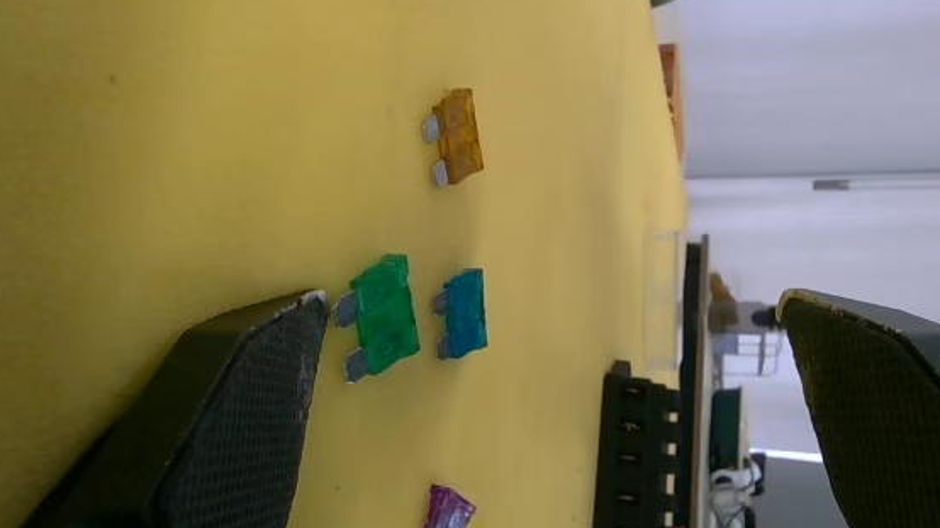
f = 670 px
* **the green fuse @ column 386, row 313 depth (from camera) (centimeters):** 12.0
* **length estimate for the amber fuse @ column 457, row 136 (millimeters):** 20
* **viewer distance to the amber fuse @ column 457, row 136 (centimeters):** 15.1
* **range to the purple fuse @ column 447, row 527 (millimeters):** 144
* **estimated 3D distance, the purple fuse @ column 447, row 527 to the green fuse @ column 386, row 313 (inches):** 2.2
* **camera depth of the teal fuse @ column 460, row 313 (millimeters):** 153
